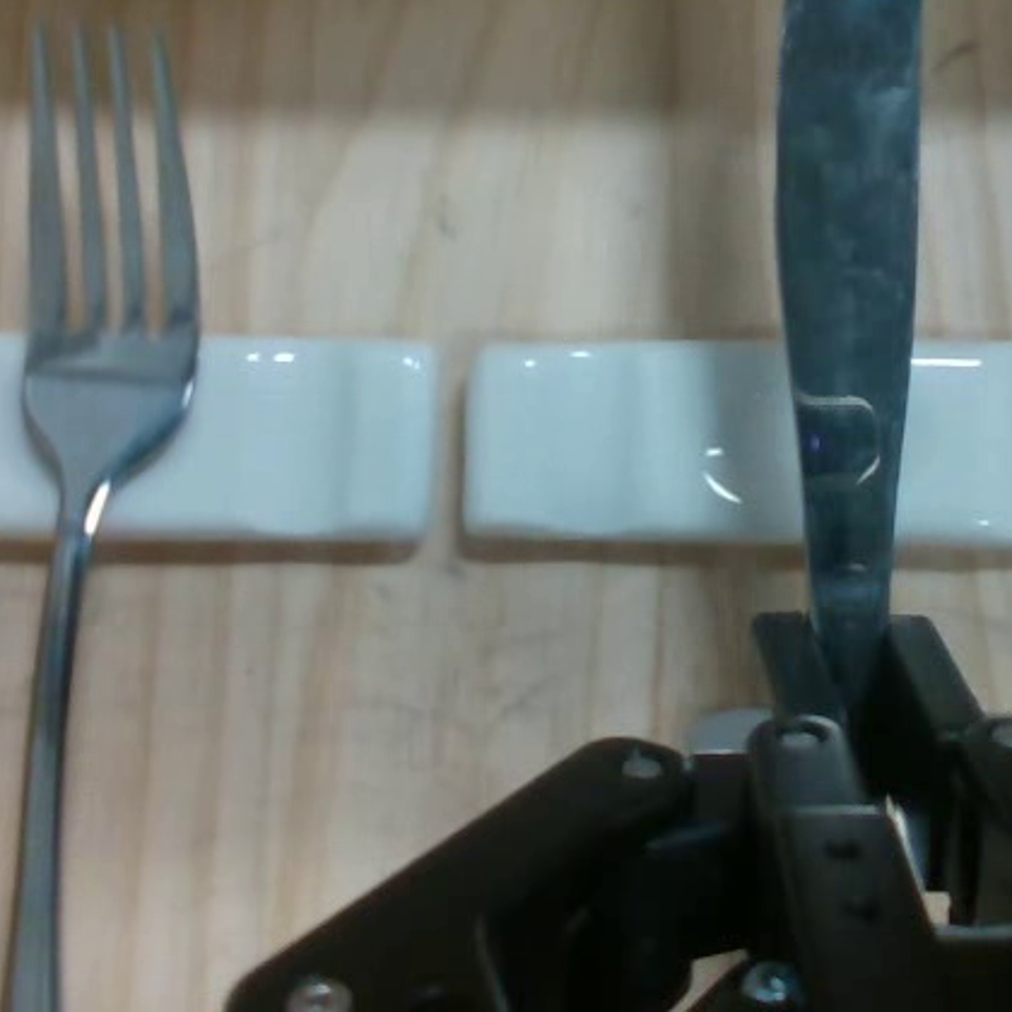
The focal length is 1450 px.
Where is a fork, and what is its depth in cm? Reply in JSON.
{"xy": [97, 386], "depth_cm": 24.2}
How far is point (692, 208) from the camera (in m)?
0.260
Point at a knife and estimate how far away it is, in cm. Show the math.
Location: (849, 218)
Edge pixels: (781, 292), (914, 295)
Size in pixels = √((914 − 781)² + (295 − 292)²) = 133 px
Real size ≈ 1.6 cm
Distance = focal length × real size ÷ size in pixels = 1450 × 1.6 ÷ 133 = 17.4 cm
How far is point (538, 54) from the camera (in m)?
0.267
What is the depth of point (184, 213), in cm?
25.7
